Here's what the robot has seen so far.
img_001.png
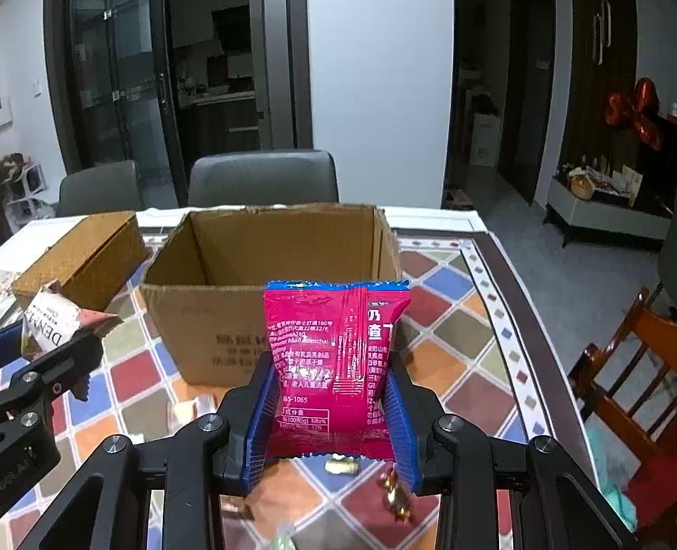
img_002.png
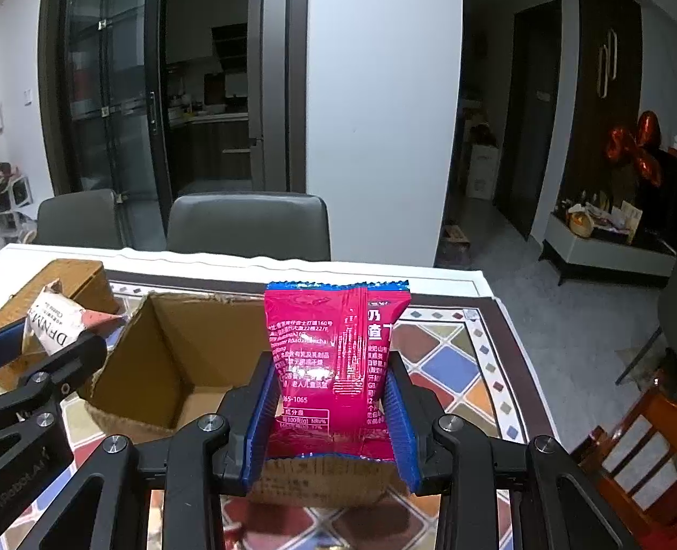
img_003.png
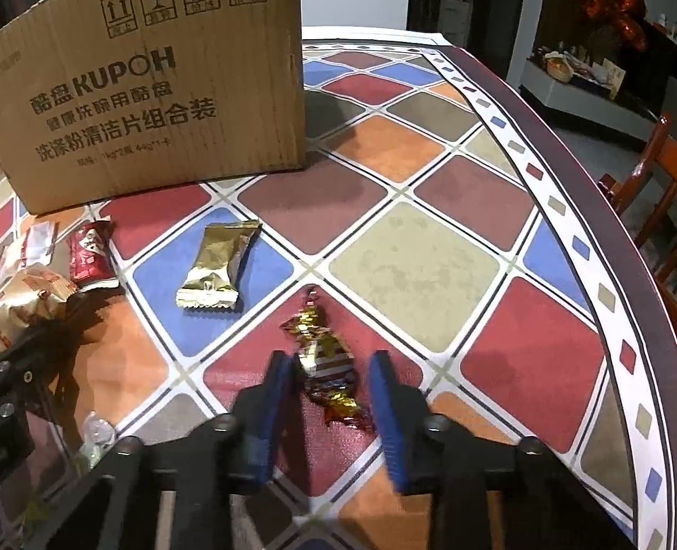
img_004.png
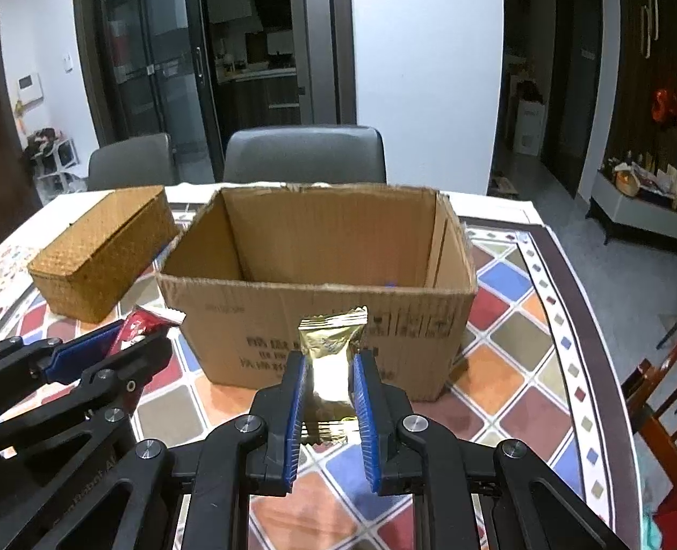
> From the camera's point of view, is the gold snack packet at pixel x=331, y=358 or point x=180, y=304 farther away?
Point x=180, y=304.
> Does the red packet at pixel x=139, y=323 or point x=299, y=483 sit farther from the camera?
Point x=299, y=483.
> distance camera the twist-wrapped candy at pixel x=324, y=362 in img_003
4 inches.
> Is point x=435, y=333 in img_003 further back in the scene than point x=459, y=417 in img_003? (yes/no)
Yes.
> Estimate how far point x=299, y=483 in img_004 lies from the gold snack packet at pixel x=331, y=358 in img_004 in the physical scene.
7 inches.
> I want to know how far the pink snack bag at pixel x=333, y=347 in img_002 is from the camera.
4 inches.
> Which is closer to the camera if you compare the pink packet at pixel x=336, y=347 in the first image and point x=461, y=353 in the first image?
The pink packet at pixel x=336, y=347 in the first image.
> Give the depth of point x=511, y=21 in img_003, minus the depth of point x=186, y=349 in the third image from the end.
56 inches.
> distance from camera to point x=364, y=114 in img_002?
46 inches.
